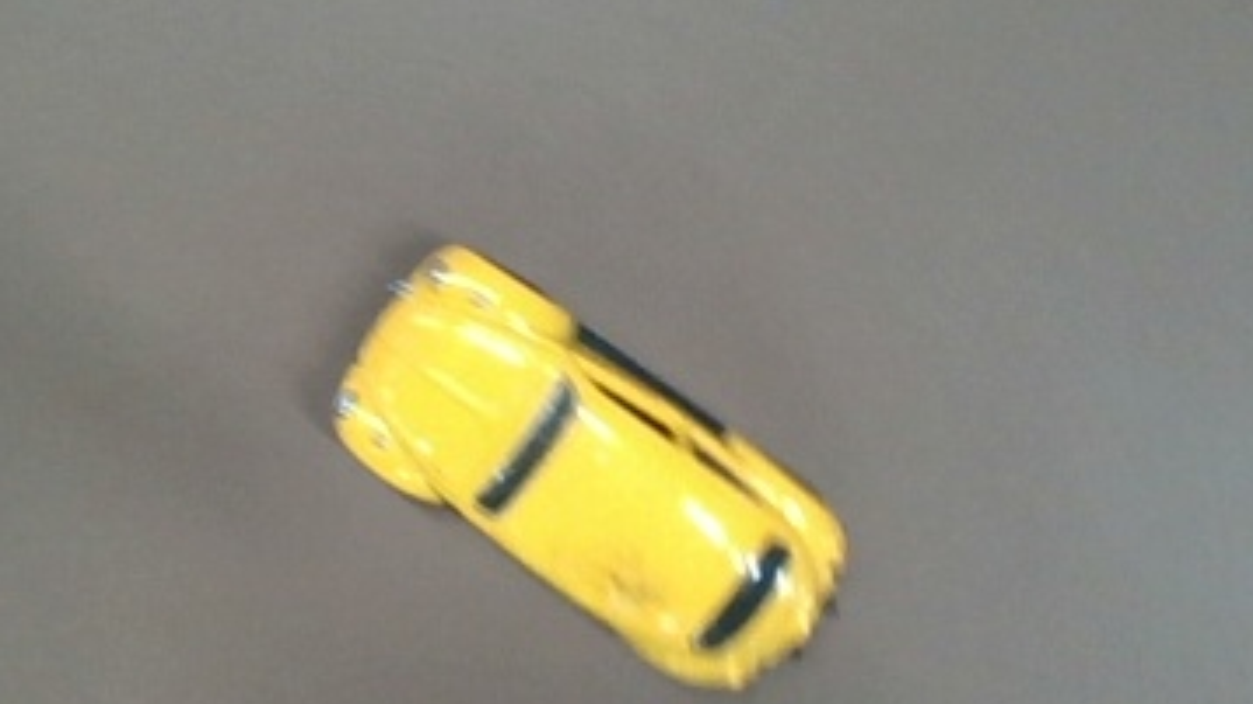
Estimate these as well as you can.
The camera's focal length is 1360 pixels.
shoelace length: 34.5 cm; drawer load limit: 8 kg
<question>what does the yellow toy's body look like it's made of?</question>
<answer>it looks like shiny painted metal or plastic.</answer>
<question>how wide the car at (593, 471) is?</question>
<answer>About 4.5 cm across.</answer>
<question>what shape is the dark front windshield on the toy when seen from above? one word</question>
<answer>rectangular</answer>
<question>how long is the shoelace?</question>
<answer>the shoelace is 34.5 cm long.</answer>
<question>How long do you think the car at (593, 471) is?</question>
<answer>Roughly 10.5 cm at its longest.</answer>
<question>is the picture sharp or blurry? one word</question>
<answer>blurry</answer>
